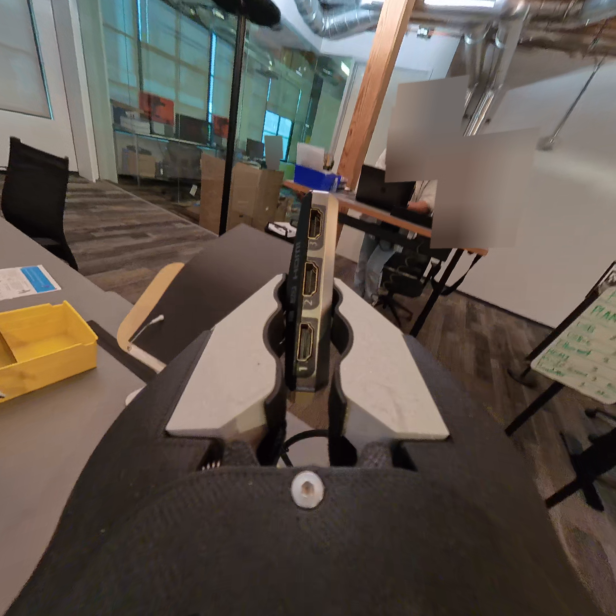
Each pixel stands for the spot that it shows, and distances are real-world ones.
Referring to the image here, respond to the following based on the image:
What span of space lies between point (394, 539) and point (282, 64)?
548.8cm

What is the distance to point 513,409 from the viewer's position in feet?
7.019

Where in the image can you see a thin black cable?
(298, 439)

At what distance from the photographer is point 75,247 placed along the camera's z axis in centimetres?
254.0

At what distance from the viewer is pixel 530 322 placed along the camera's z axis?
3918 millimetres

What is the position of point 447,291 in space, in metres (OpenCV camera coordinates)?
(0.984, -0.116, 1.898)

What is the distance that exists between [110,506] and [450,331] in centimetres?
342.6

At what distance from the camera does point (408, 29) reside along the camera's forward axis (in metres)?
2.923

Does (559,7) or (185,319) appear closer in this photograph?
(185,319)

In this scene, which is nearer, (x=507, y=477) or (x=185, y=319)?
(x=507, y=477)

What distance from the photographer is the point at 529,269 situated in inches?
143.35

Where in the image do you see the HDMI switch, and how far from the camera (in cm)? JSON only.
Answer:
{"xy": [312, 287], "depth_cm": 11.1}

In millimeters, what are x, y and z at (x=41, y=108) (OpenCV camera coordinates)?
(-3846, -2879, 3804)

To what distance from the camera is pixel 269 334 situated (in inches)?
3.82

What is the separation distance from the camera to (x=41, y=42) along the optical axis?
350.4 cm

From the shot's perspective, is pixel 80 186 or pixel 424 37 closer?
pixel 424 37

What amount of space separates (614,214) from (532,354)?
3.808m

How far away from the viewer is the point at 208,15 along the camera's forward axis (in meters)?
4.188

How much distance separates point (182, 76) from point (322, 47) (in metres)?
2.959
